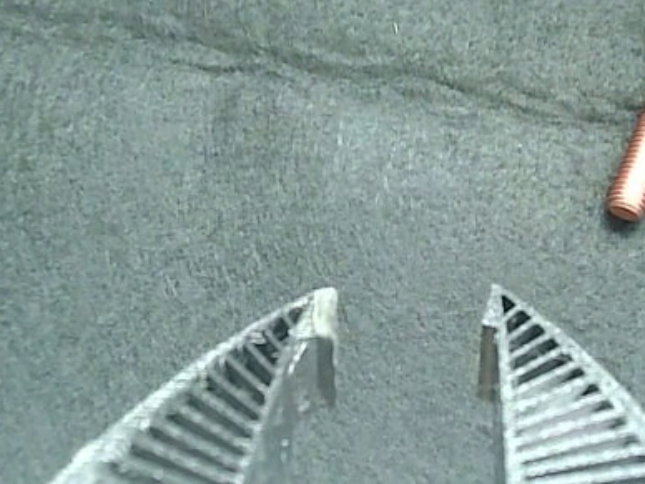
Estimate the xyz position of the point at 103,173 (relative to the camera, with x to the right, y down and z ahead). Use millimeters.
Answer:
(-51, -16, 182)

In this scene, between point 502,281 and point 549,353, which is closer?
point 549,353

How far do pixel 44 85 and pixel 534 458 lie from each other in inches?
6.08

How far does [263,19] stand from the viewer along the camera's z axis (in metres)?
0.19

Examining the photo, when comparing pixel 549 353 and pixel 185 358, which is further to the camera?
pixel 185 358

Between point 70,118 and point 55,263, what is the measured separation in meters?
0.04

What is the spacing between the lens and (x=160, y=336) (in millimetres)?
168

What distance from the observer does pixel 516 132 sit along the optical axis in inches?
6.97

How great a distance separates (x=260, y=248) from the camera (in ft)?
0.57

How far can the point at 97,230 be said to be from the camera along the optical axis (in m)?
0.18

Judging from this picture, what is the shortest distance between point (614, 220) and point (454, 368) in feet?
0.17

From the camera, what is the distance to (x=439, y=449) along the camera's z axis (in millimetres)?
156

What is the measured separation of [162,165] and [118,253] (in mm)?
23

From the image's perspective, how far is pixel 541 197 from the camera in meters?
0.17

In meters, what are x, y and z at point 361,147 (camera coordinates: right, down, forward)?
(0.009, -0.023, 0.178)

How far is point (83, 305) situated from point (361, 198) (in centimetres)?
6.5

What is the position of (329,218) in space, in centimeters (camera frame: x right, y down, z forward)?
(0.2, -0.5, 17.3)

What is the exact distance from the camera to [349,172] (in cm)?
17.6

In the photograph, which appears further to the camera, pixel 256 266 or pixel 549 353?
pixel 256 266

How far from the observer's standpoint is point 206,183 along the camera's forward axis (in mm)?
179

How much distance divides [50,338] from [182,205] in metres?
0.04
